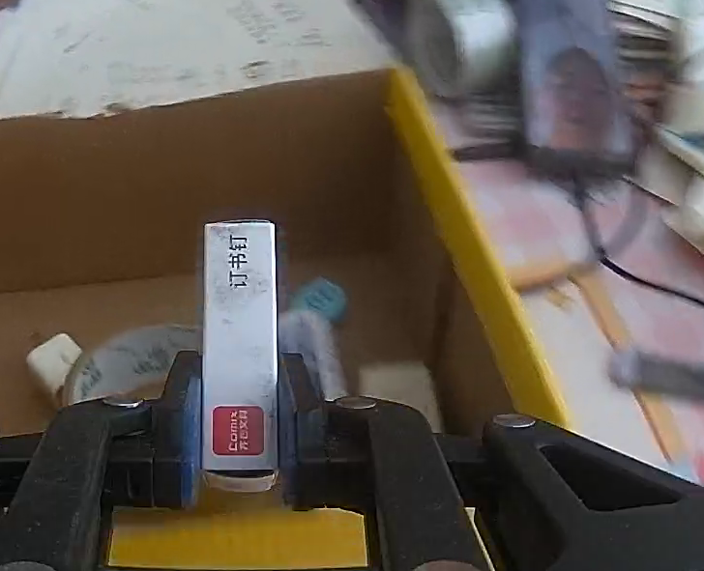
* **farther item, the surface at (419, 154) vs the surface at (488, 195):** surface at (488, 195)
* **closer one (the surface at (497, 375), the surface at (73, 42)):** surface at (497, 375)
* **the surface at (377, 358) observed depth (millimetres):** 365
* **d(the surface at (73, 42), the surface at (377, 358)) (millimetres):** 375
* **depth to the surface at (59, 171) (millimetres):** 336
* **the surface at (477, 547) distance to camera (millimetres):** 67
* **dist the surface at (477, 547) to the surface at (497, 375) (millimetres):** 183
